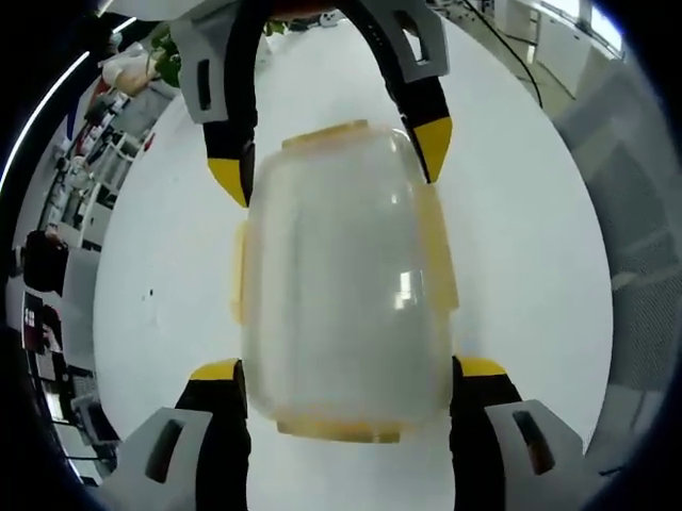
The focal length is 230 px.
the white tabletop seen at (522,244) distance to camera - 14.6 cm
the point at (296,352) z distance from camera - 16.4 cm
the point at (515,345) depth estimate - 12.7 cm
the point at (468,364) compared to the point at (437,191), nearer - the point at (468,364)
